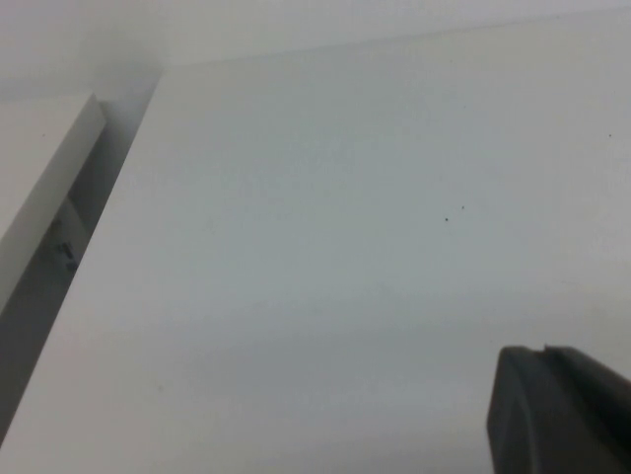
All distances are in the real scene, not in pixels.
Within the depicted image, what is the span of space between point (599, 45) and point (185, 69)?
0.381 meters

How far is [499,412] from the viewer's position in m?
0.113

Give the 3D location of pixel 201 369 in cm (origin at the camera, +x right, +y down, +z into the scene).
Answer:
(-5.9, 6.5, 30.6)

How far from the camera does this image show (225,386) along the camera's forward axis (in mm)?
296

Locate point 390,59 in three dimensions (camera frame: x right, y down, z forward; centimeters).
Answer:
(6.5, -16.4, 54.0)

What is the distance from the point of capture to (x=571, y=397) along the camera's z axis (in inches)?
3.67

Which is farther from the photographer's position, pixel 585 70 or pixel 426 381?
pixel 585 70

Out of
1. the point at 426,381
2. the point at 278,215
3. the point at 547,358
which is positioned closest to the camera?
the point at 547,358

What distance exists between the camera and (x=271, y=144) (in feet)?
1.522

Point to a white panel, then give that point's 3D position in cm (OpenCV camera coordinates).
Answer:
(40,169), at (-22.7, -6.0, 49.6)

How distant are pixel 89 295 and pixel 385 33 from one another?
0.383 meters

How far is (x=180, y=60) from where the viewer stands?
611 millimetres

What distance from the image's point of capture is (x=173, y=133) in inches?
19.96

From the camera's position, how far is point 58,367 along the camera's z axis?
0.324 metres

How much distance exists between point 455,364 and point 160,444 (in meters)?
0.141

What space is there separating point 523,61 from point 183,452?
39.4 centimetres

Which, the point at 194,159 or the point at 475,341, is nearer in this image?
the point at 475,341

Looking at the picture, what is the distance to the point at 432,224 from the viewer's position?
0.358 metres
